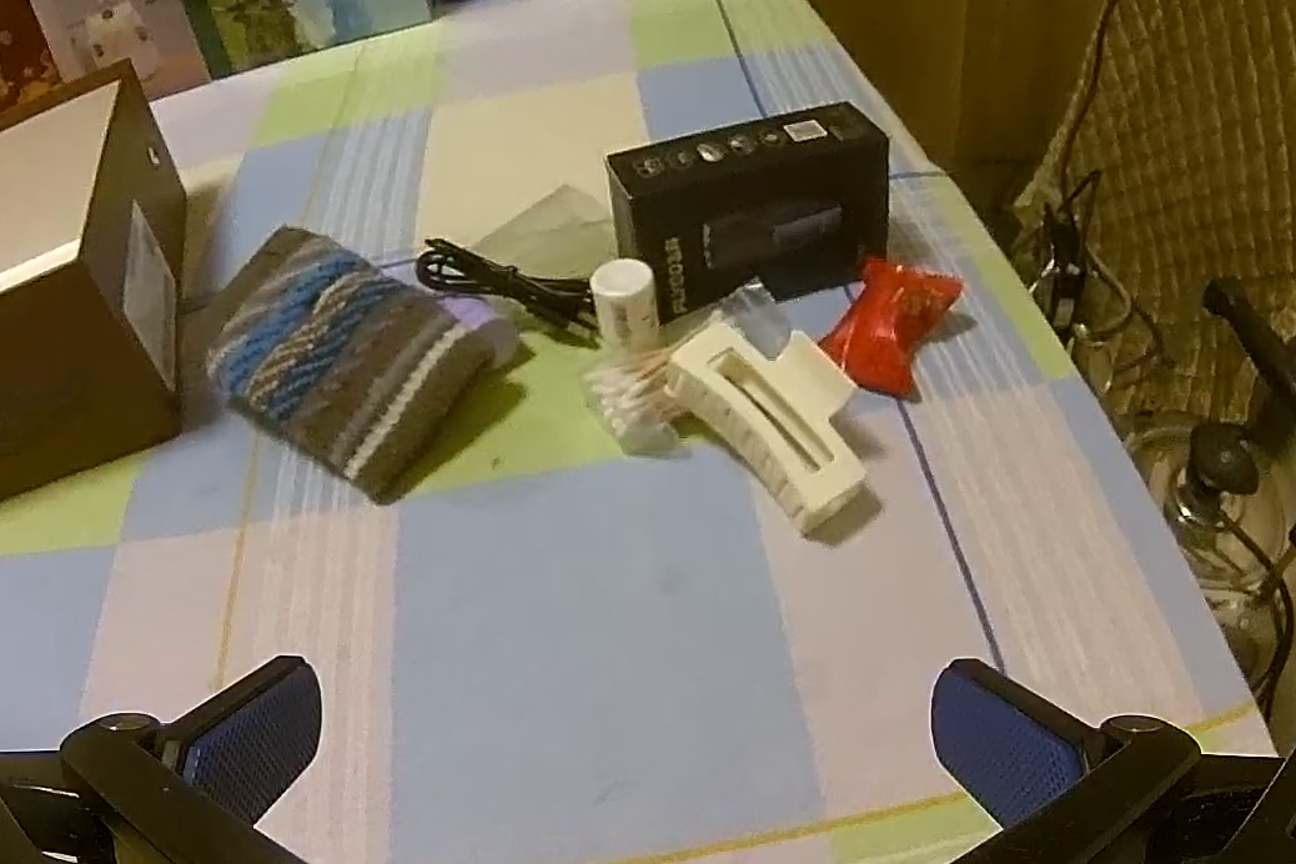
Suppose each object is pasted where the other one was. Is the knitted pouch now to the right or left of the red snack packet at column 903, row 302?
Right.
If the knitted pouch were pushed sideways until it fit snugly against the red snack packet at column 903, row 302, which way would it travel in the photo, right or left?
Right.
